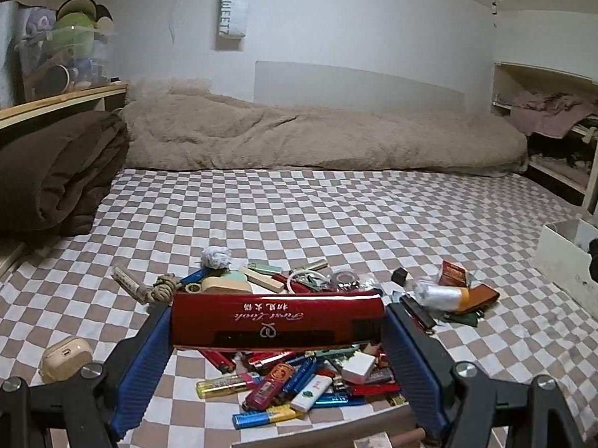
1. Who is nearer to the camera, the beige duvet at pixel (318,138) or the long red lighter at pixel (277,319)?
long red lighter
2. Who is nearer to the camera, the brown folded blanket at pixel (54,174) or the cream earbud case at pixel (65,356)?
cream earbud case
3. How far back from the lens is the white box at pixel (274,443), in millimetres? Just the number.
221
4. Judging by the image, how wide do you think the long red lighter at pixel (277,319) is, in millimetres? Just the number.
19
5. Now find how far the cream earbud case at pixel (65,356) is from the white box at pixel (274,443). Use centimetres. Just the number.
26.0
